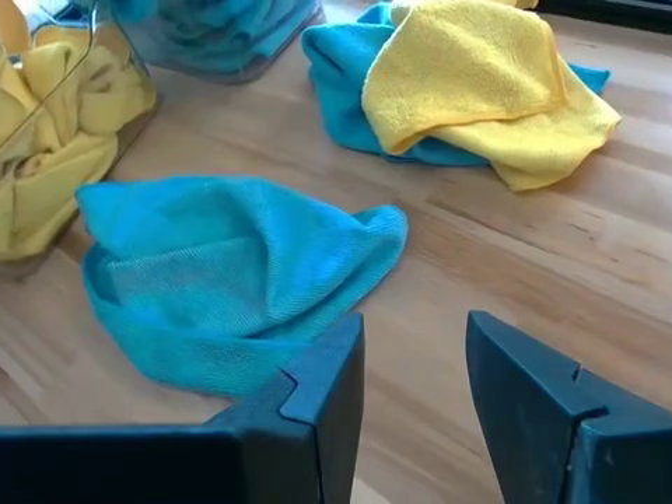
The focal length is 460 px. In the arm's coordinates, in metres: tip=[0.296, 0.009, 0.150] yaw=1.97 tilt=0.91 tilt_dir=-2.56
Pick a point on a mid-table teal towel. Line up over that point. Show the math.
Mid-table teal towel: pixel (237, 273)
Spot straight below the gripper: (467, 435)
Gap right in the picture ~ -0.144 m
Gap up in the picture ~ 0.104 m
Picture right, in the arm's axes = (cos(yaw), sin(yaw)) = (cos(1.97), sin(1.97)) = (-0.389, 0.921)
Picture up, in the arm's axes = (-sin(yaw), cos(yaw)) = (-0.921, -0.389)
Move = gap right * picture right + gap up * picture up = -0.144 * (-0.389, 0.921) + 0.104 * (-0.921, -0.389) = (-0.040, -0.173) m
Target = tip + move = (0.296, 0.009) + (-0.040, -0.173) = (0.256, -0.164) m
Length of the move = sqrt((-0.040)**2 + (-0.173)**2) = 0.178 m
Lined up to begin with (within 0.02 m)? 0.178 >= 0.02, so no
